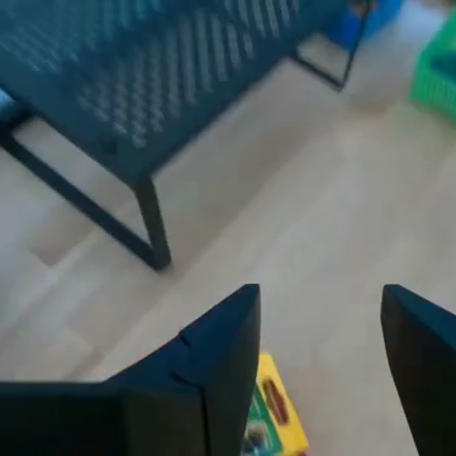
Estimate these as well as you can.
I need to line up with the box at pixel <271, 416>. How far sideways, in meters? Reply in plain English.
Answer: In the left-right direction, the box at pixel <271, 416> is displaced from the claw by 0.018 meters to the left.
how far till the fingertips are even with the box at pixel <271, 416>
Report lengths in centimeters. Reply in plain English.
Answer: In the gripper's forward direction, the gap from the tips to the box at pixel <271, 416> measures 12.5 centimeters.
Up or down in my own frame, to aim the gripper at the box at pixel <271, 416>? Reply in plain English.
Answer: For pointing at the box at pixel <271, 416>, the required vertical shift in the gripper's frame is down.
